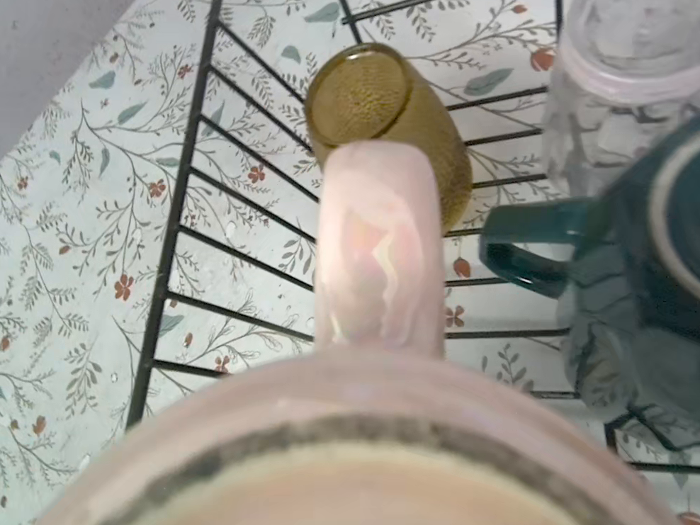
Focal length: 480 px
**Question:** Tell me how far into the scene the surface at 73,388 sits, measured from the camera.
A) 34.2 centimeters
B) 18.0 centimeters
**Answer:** A

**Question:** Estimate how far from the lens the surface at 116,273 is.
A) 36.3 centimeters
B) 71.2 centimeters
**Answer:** A

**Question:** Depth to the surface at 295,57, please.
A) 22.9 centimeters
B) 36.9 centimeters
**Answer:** B

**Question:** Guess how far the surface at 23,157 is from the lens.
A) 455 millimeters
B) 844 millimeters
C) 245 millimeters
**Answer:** A

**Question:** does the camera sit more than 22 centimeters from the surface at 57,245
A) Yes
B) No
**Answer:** A

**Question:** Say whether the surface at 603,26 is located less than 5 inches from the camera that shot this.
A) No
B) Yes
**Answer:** A

